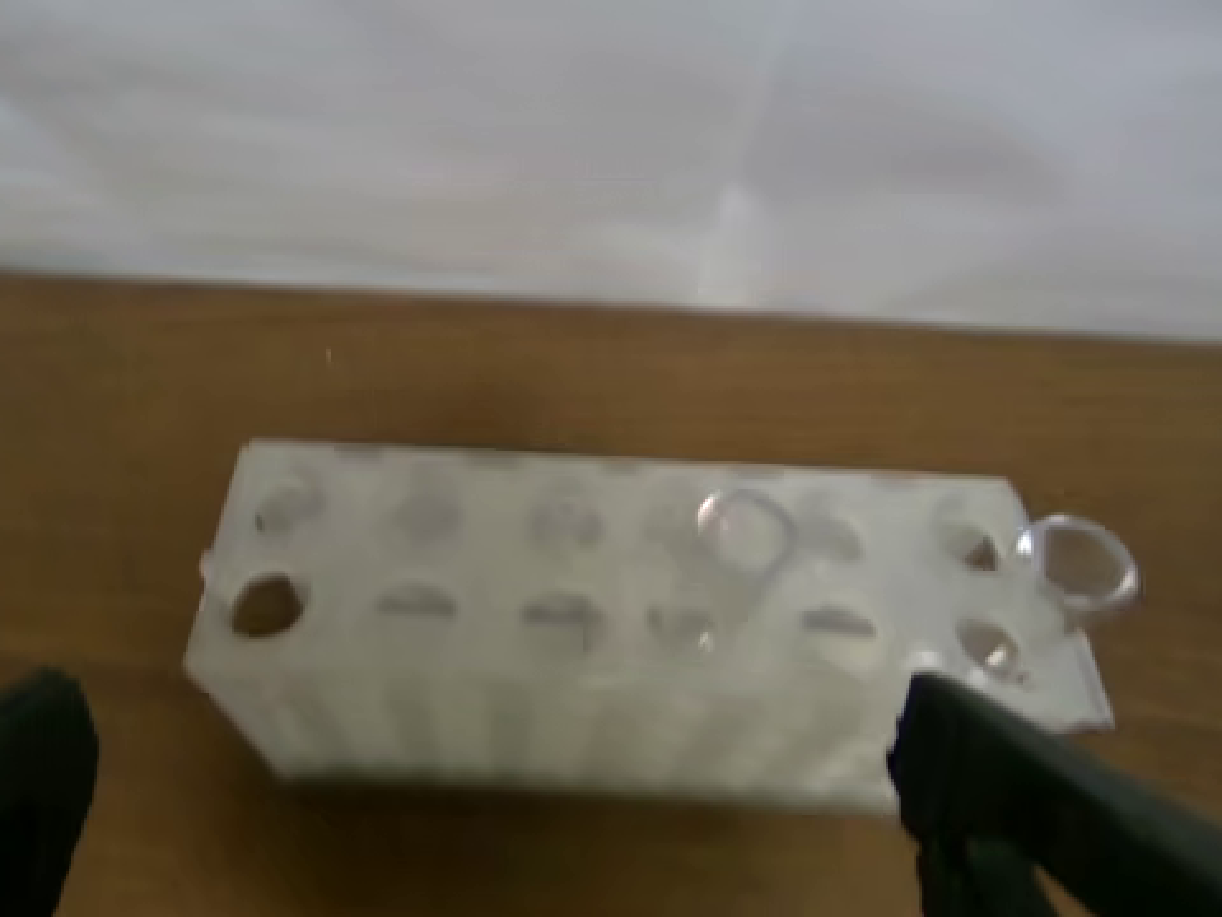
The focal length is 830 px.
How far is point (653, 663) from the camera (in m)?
0.175
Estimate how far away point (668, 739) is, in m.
0.214
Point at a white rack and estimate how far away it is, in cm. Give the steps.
Pixel: (520, 694)
Opposite edges: (200, 599), (1092, 657)
Apparent size = √((1092 − 200)² + (657 − 599)²) = 894 px
Physical size ≈ 18.6 cm
Distance = focal length × physical size / apparent size = 830 × 18.6 / 894 = 17.3 cm
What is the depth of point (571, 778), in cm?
24.0
